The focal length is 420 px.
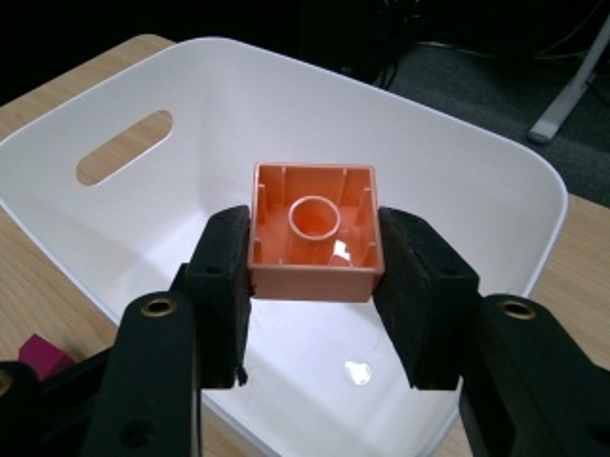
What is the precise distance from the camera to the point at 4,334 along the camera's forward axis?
1.003ft

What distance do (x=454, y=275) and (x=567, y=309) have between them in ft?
0.969

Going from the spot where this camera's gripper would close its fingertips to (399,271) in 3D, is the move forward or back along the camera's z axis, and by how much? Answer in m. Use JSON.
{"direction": "back", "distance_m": 0.024}

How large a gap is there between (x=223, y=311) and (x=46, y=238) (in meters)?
0.198

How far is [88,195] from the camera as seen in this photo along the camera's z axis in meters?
0.278

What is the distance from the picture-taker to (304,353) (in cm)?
29.1

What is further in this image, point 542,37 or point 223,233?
point 542,37

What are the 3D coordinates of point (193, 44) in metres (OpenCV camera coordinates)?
(-0.078, -0.129, 0.284)

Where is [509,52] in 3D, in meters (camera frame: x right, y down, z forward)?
(0.698, -0.604, 1.455)

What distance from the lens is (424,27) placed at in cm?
169.6

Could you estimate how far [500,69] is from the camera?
5.601ft

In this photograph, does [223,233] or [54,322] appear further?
[54,322]

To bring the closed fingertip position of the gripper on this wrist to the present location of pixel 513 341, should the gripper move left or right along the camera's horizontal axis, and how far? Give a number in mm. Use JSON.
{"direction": "right", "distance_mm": 30}

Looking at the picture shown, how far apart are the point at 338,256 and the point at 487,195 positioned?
15.3cm

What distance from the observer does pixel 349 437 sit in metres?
0.257

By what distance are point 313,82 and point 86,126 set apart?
0.147 m

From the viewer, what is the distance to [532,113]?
151.6 cm

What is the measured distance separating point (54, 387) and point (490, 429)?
69 millimetres

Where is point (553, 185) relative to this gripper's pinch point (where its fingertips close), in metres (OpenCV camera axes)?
(0.109, -0.026, 0.079)

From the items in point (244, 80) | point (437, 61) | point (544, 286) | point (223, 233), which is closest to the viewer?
point (223, 233)

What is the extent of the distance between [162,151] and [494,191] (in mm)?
231

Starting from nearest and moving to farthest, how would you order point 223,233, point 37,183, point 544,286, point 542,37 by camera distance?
point 223,233, point 37,183, point 544,286, point 542,37

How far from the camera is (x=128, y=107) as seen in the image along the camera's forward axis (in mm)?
274

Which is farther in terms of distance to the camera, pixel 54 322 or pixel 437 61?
pixel 437 61

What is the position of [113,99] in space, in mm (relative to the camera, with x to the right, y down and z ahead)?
(-125, -84, 263)

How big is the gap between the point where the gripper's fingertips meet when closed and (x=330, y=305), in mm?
210

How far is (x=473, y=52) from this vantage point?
1782 millimetres
